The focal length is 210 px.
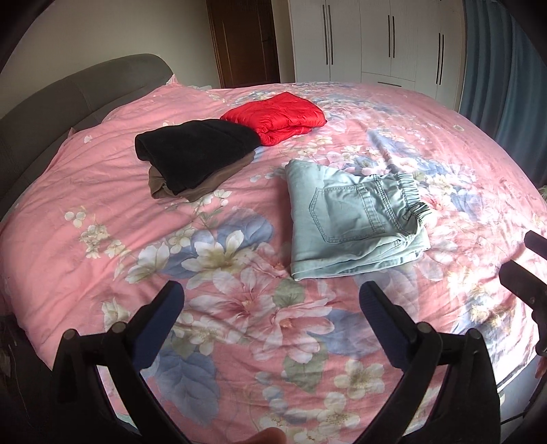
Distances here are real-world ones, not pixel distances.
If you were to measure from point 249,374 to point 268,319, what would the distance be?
74mm

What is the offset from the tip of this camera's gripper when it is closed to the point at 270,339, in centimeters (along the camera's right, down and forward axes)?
(-0.4, 10.0, 8.7)

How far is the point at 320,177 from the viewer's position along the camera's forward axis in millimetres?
350

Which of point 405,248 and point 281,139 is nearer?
point 405,248

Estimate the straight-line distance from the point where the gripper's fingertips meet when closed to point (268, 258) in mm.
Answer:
171

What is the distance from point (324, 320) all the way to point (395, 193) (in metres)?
0.220

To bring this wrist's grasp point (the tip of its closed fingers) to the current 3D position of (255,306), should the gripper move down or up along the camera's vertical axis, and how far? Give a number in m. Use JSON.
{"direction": "down", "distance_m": 0.071}

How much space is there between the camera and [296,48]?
1653mm

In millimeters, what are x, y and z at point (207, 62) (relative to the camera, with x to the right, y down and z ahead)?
(-974, -2334, 2270)

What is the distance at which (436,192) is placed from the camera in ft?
1.159

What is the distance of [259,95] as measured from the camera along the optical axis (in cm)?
101.4

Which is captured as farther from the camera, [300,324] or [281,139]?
[281,139]

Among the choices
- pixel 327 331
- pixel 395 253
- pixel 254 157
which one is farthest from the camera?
pixel 254 157

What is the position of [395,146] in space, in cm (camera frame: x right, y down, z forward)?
(33.5, -21.1, 48.0)

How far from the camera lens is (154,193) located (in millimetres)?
432

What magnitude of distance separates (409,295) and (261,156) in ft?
1.430

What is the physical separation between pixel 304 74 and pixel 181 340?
2500mm

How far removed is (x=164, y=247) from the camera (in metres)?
0.330

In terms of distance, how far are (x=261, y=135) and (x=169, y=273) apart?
0.373 m

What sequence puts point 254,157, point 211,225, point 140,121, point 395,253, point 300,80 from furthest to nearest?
point 300,80 > point 140,121 > point 254,157 > point 211,225 > point 395,253

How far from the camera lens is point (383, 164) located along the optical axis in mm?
436

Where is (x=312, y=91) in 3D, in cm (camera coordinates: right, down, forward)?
(20.7, -71.1, 96.0)

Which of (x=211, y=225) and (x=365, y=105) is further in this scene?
(x=365, y=105)

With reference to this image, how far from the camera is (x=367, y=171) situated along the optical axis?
0.424 meters

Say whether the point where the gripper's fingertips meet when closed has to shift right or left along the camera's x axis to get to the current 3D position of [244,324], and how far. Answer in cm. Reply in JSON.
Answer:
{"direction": "left", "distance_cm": 3.6}

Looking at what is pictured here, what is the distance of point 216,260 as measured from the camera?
1.011 feet

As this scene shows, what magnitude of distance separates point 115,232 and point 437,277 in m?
0.580
